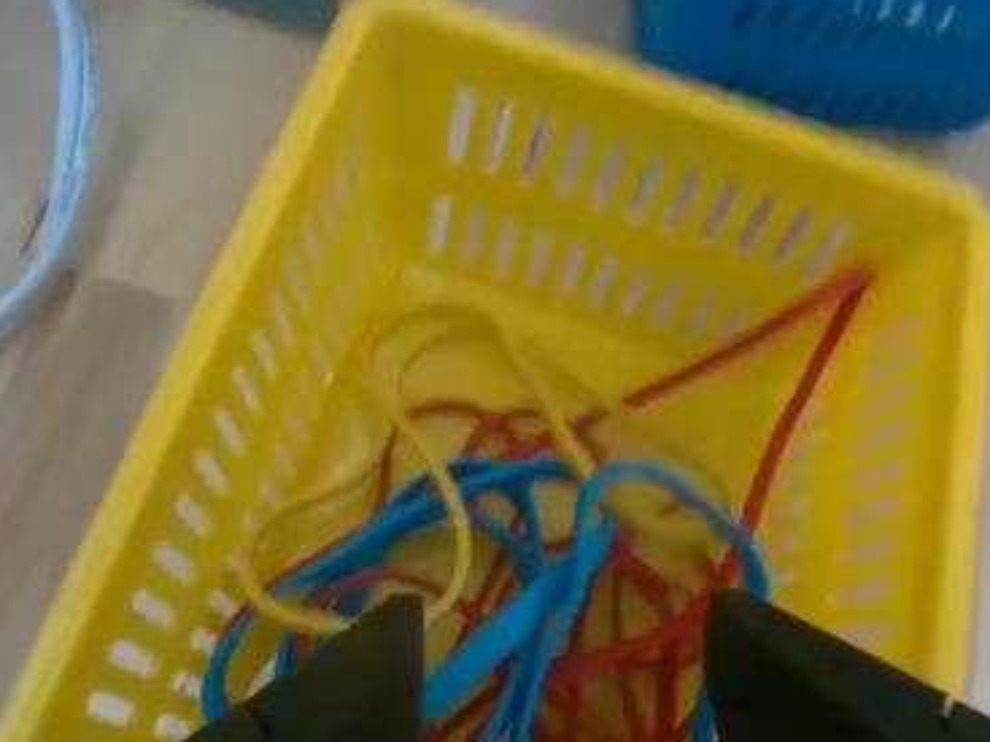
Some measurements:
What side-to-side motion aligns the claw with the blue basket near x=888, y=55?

right: 7.8 cm

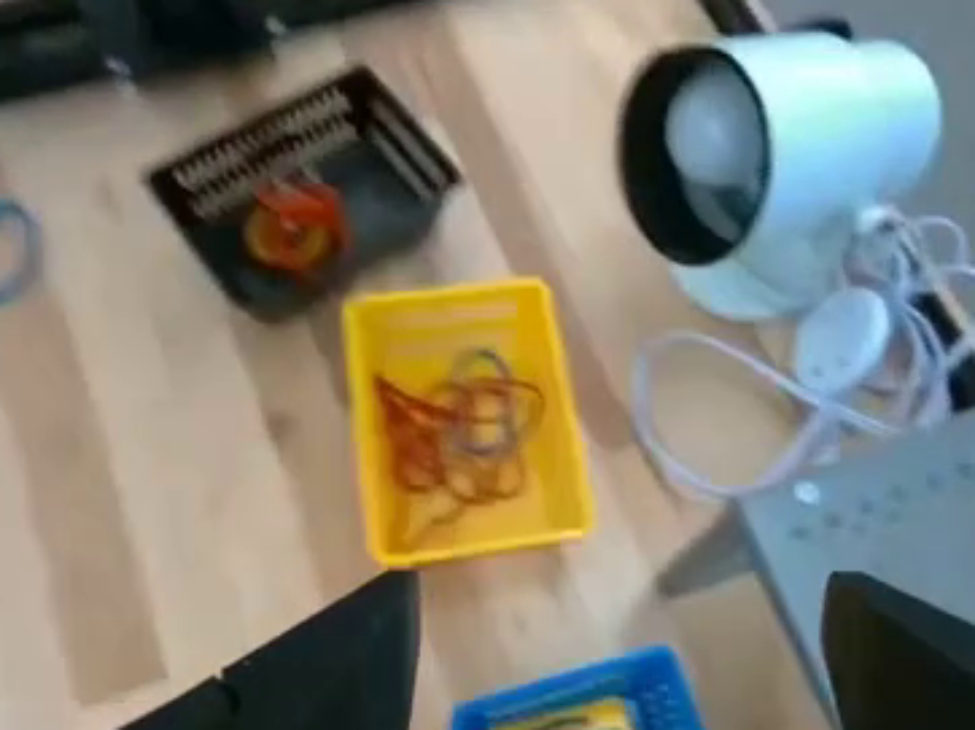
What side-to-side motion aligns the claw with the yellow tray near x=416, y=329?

left: 8.3 cm

